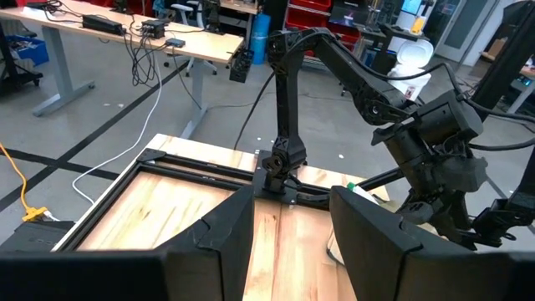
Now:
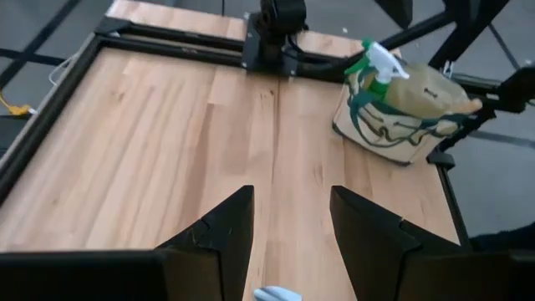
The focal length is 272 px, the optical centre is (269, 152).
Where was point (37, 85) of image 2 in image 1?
[59, 189]
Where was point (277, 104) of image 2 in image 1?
[279, 229]
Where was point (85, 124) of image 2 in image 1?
[113, 237]
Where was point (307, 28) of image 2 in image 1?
[306, 163]
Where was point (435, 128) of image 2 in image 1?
hidden
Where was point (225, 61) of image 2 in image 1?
[237, 188]
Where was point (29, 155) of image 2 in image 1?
hidden
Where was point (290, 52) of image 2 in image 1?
[290, 184]
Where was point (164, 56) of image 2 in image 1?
[187, 181]
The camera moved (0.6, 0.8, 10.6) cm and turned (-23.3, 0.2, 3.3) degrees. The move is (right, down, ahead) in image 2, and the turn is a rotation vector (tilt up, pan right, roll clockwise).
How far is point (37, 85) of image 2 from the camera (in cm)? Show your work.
In image 1: (59, 189)
Lens distortion: small
Corrected for the turn = (59, 189) rotated by (23.3, -0.2, -3.3) degrees = (53, 89)
Shift in x = 53 - 37 = 16 px
Pixels from centre = 53 - 269 = -216 px
Depth = (focal length * move right - pixels from centre * move ahead) / shift = (272 * 0.6 - (-216) * 10.6) / 16 = (163.2 - (-2289.6)) / 16 = 2452.8 / 16 = 153.3 cm
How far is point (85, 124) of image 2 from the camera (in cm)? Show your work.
In image 1: (113, 237)
Lens distortion: small
Corrected for the turn = (113, 237) rotated by (23.3, -0.2, -3.3) degrees = (121, 132)
Shift in x = 121 - 85 = 36 px
Pixels from centre = 121 - 269 = -148 px
Depth = (focal length * move right - pixels from centre * move ahead) / shift = (272 * 0.6 - (-148) * 10.6) / 36 = (163.2 - (-1568.8)) / 36 = 1732 / 36 = 48.1 cm
